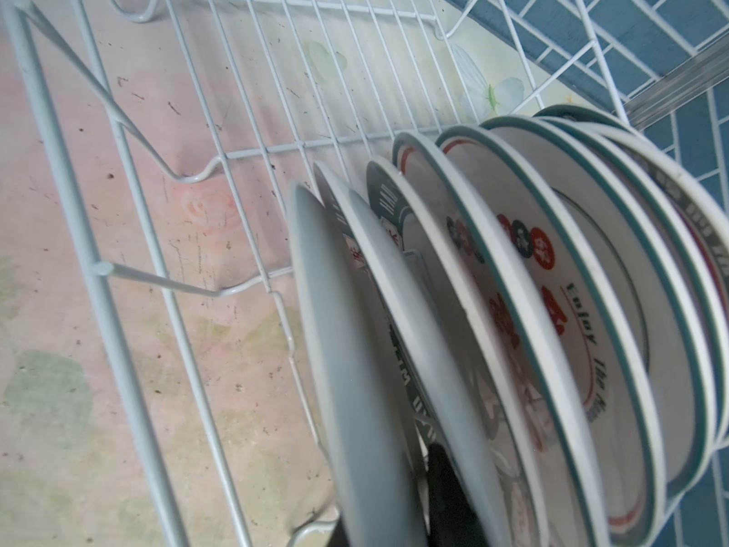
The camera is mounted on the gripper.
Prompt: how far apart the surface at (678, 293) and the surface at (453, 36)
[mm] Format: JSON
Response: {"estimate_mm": 360}

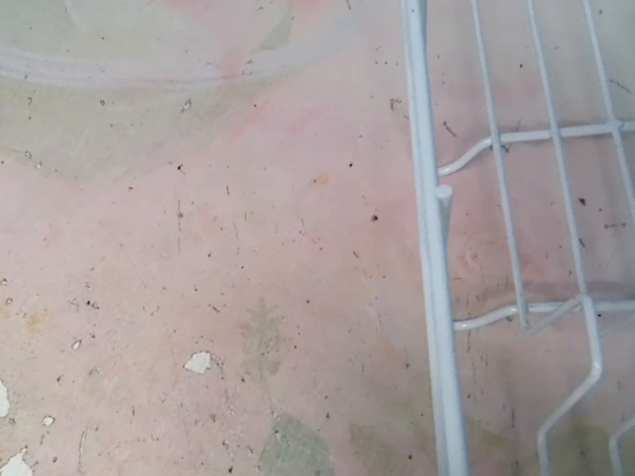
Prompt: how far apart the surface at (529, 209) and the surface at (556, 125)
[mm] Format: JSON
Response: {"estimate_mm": 38}

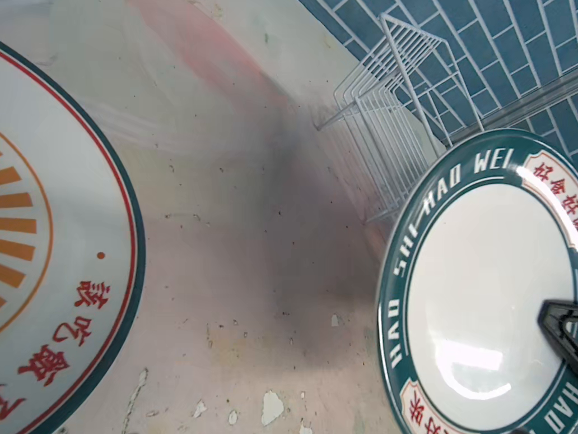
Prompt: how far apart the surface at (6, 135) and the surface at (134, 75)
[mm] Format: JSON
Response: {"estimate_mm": 95}

